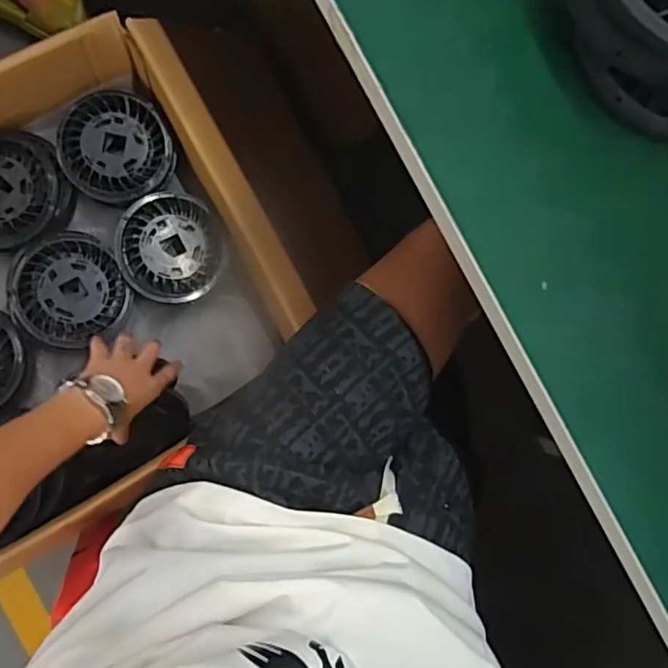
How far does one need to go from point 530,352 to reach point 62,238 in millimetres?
574

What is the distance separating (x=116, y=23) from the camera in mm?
641

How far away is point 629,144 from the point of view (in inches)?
14.75

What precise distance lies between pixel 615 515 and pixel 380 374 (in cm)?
19.1

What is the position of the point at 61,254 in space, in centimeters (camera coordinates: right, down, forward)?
(-33.4, -9.7, 67.9)

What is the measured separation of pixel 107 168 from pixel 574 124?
549 mm

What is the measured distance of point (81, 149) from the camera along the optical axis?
2.273 ft

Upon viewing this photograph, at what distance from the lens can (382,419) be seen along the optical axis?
18.69 inches

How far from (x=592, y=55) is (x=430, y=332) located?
24.2 cm

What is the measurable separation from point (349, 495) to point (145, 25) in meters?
0.571

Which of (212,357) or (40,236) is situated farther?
(212,357)

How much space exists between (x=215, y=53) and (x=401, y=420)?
100.4cm

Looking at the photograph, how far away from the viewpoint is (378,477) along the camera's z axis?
1.576 feet

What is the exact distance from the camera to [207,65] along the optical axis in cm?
118.8

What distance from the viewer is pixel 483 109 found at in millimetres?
356

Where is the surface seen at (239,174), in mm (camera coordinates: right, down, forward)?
(-110, -183, 643)

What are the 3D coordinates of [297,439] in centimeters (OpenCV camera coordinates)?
(-3.0, 8.1, 44.5)

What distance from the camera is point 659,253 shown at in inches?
14.81

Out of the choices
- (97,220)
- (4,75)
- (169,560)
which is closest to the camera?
(169,560)

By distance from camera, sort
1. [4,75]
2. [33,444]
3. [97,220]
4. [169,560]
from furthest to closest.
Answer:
[97,220], [4,75], [33,444], [169,560]

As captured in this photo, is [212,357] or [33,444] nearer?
[33,444]

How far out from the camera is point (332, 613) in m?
0.387

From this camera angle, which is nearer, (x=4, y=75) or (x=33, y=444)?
(x=33, y=444)
